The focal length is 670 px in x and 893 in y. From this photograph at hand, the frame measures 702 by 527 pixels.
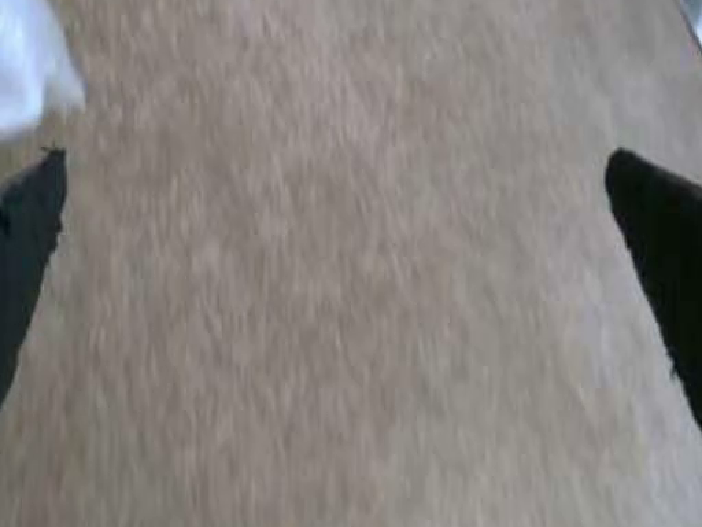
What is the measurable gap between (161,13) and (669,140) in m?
0.609

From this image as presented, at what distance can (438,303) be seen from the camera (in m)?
0.375

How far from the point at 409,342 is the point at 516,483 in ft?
0.294

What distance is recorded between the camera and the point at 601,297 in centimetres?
51.6

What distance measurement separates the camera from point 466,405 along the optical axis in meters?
0.369

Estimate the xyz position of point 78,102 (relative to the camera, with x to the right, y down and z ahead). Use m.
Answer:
(-0.105, -0.046, 0.245)

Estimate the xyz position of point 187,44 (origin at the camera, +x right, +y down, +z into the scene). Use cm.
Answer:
(-7.4, -7.4, 29.1)

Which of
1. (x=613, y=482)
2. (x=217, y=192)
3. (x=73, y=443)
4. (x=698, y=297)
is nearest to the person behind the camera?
(x=698, y=297)

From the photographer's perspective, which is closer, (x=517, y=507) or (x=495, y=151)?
(x=517, y=507)

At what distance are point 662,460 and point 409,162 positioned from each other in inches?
10.78

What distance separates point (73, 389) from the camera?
0.222m

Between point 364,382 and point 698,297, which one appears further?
point 364,382

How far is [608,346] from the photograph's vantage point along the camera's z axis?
503mm

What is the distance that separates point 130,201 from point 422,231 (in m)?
0.179

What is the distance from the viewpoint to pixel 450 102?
439 mm

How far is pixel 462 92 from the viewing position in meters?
0.452

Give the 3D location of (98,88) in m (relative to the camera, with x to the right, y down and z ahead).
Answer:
(-0.100, -0.052, 0.253)

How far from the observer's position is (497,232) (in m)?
0.438

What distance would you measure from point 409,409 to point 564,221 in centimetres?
22.5

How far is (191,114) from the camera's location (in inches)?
11.17

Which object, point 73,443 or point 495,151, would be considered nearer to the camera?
point 73,443

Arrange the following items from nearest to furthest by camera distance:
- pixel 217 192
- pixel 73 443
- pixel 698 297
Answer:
1. pixel 698 297
2. pixel 73 443
3. pixel 217 192

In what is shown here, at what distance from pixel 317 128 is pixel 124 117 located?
0.362 feet
